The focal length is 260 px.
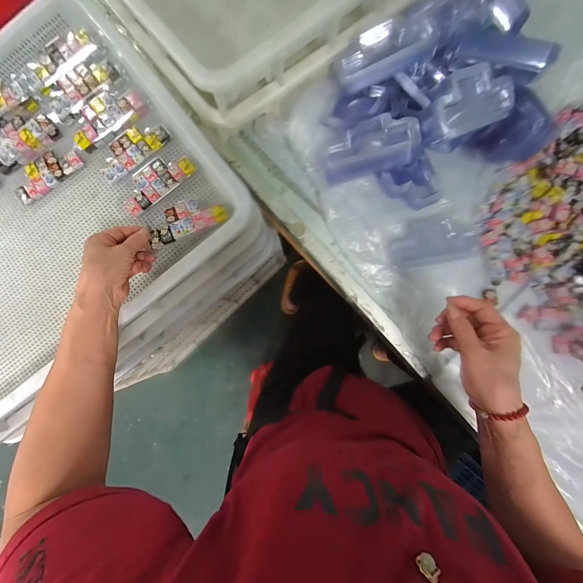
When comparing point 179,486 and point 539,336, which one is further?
point 179,486

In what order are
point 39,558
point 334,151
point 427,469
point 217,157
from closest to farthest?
point 39,558, point 427,469, point 217,157, point 334,151

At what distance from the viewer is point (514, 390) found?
0.867 ft

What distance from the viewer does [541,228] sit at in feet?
1.331

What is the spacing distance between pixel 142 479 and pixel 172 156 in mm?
1221

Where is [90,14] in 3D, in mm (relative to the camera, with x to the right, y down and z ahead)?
(-312, -430, 399)

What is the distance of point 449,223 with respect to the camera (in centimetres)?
42.1

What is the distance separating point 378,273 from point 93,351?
390mm

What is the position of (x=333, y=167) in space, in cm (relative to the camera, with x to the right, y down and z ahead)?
(6.7, -19.6, 40.4)

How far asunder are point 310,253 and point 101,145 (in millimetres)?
375

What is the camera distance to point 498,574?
0.183m

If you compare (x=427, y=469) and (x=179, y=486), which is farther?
(x=179, y=486)

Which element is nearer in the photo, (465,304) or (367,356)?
(465,304)

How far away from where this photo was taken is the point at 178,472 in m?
1.044

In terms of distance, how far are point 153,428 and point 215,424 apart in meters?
0.264

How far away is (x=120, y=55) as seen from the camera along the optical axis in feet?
1.323

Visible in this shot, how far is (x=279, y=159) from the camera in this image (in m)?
0.450

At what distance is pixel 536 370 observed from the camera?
1.348ft

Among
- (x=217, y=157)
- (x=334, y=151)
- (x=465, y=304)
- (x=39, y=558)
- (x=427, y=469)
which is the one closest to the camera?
(x=39, y=558)

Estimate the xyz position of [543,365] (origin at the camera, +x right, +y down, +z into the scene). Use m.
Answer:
(0.401, 0.117, 0.408)

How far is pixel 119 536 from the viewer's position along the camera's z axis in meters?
0.192

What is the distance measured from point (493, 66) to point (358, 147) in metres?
0.266

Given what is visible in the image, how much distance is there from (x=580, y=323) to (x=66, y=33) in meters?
0.943
